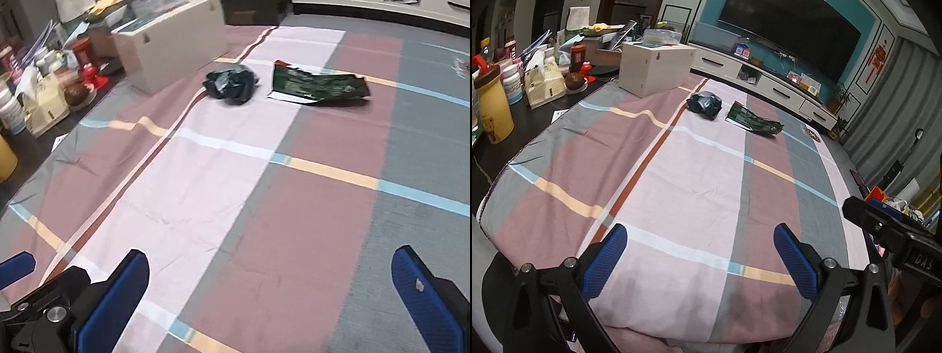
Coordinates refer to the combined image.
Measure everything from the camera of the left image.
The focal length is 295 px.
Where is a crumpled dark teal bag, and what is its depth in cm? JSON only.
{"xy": [230, 85], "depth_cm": 38.9}
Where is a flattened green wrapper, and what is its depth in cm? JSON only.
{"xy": [317, 88], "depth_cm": 38.4}
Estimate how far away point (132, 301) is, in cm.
8.8
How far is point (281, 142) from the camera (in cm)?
34.9
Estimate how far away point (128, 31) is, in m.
0.384
